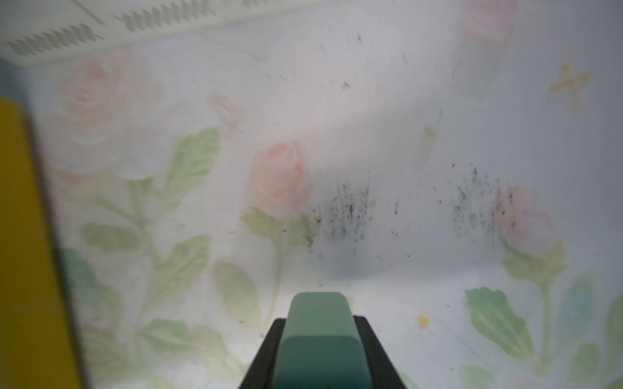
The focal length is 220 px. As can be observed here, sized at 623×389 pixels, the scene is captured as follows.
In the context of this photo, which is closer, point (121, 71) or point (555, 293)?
point (555, 293)

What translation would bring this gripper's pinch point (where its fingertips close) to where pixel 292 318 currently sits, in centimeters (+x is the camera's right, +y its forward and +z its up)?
(-0.8, -1.6, 1.1)

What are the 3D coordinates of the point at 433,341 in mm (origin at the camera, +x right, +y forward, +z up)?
(79, 142, -86)

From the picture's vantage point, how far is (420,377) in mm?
142

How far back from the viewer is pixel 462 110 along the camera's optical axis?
14.7cm

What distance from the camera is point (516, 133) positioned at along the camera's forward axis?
0.474ft

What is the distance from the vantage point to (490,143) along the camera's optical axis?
0.145 metres

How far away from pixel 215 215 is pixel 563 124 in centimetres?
24.0

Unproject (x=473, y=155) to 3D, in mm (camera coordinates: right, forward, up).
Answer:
(107, 146, 28)

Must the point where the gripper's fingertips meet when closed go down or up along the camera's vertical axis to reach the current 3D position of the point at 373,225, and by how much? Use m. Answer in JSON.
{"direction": "up", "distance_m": 0.035}

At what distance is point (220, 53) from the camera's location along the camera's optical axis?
0.519ft

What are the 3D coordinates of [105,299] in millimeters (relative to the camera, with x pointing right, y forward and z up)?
(-149, 156, -66)

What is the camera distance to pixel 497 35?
148 millimetres

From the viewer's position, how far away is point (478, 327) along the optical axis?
141 mm

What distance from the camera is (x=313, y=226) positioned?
0.492ft

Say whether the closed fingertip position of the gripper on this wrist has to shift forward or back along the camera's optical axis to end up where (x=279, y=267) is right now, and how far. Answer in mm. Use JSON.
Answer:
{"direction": "forward", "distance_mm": 55}

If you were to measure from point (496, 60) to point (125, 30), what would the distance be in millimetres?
248

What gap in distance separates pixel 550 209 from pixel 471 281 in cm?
6.7

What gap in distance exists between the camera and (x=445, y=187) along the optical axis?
0.479 feet

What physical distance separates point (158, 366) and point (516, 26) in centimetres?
32.9

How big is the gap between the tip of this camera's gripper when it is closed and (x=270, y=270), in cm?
6.3

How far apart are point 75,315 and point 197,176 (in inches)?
5.07

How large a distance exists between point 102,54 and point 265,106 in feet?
0.410
